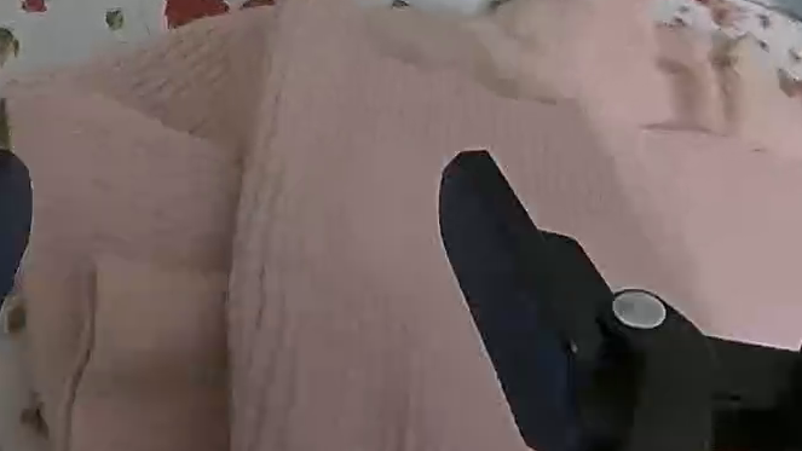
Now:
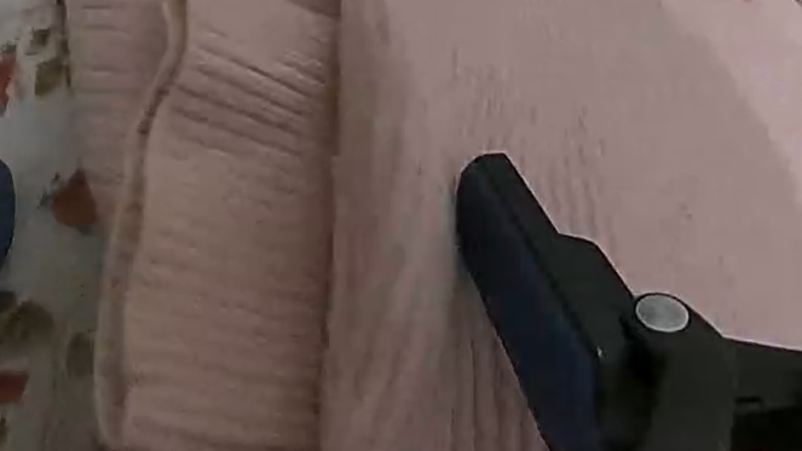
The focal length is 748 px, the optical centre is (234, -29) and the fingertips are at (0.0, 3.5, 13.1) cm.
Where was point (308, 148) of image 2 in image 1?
[209, 406]
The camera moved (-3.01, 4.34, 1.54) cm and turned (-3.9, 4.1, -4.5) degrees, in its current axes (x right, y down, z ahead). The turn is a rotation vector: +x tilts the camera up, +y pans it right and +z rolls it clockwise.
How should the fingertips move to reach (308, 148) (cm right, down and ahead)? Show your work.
Match in image 1: (209, 406)
Lens distortion: too large to triangulate
Depth by eye ≈ 10.7 cm
Right of the camera = (x − centre x) × depth ÷ focal length = (308 − 234) × 10.7 ÷ 748 = 1.1 cm
Down from the camera = (y − centre y) × depth ÷ focal length = (148 − (-29)) × 10.7 ÷ 748 = 2.5 cm
Offset = (right, down, depth) − fingertips = (1.1, 2.5, 10.7) − (0.0, 3.5, 13.1) = (1.1, -1.0, -2.4) cm
Between the fingers? maybe
